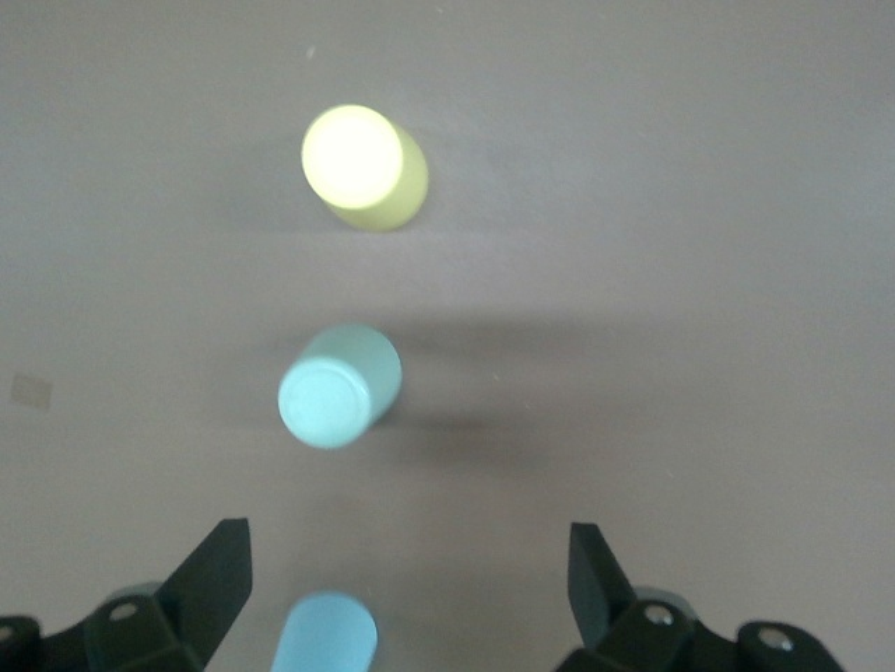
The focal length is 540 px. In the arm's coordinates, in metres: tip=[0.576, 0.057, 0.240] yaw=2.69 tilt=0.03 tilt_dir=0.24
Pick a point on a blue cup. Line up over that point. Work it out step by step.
Blue cup: at (343, 381)
Where the gripper would land: (440, 375)
Gap right in the picture ≈ -0.053 m
Gap up in the picture ≈ 0.014 m
Picture right, in the arm's axes = (cos(yaw), sin(yaw)) = (cos(2.69), sin(2.69)) = (-0.900, 0.436)
Picture up, in the arm's axes = (-sin(yaw), cos(yaw)) = (-0.436, -0.900)
Move = gap right * picture right + gap up * picture up = -0.053 * (-0.900, 0.436) + 0.014 * (-0.436, -0.900) = (0.042, -0.036) m
Target = tip + move = (0.576, 0.057) + (0.042, -0.036) = (0.618, 0.021) m
Distance to move = sqrt(0.042^2 + (-0.036)^2) = 0.055 m
Lined up before the move (within 0.02 m)? 0.055 >= 0.02, so no
